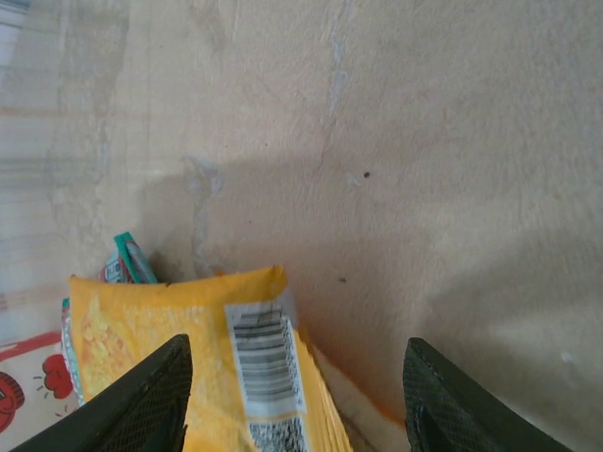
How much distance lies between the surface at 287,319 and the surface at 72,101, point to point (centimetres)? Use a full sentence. A straight line from the surface at 287,319 to the surface at 72,101 would be 26.3 cm long.
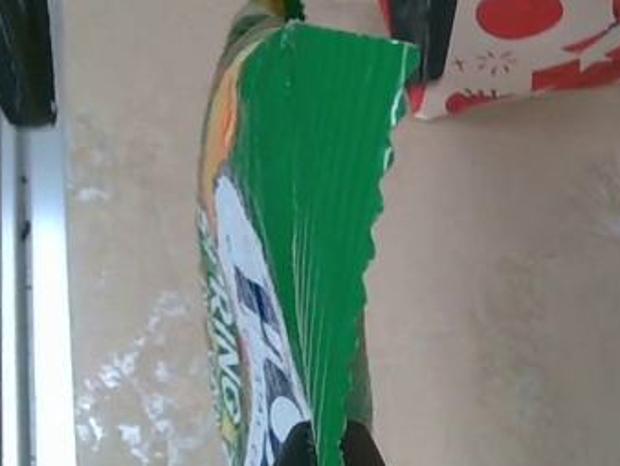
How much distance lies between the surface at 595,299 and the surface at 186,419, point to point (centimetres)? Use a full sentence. A straight line from the surface at 595,299 to the surface at 186,419 would be 22.3 cm long.
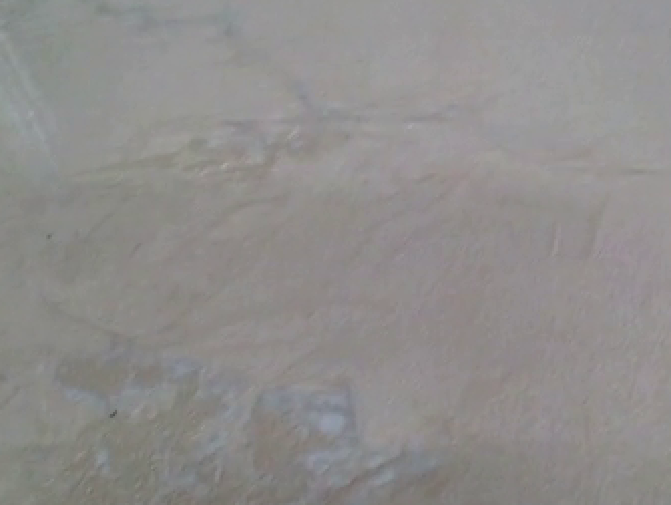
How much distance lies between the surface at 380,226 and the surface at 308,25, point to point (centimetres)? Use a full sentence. A straight line from the surface at 380,226 to the surface at 308,25 would be 9.8 cm long.
